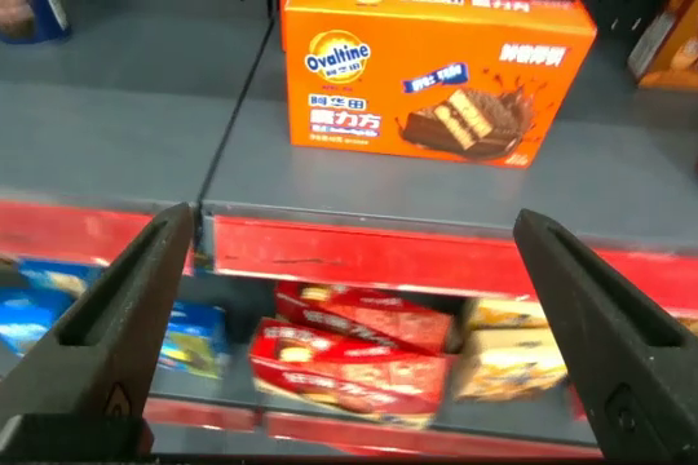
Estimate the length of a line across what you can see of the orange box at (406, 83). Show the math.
Real size ≈ 16.7 cm
Opposite edges: (288, 83), (570, 83)
Size in the image = 570 − 288 = 282 px
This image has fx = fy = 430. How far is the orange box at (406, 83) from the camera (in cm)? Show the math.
Depth = focal length × real size / size in the image = 430 × 16.7 / 282 = 25.5 cm
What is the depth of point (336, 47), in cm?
24.9
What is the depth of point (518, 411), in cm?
58.5
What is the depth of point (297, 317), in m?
0.52
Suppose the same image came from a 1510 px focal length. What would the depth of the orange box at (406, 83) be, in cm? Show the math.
Depth = focal length × real size / size in the image = 1510 × 16.7 / 282 = 89.4 cm
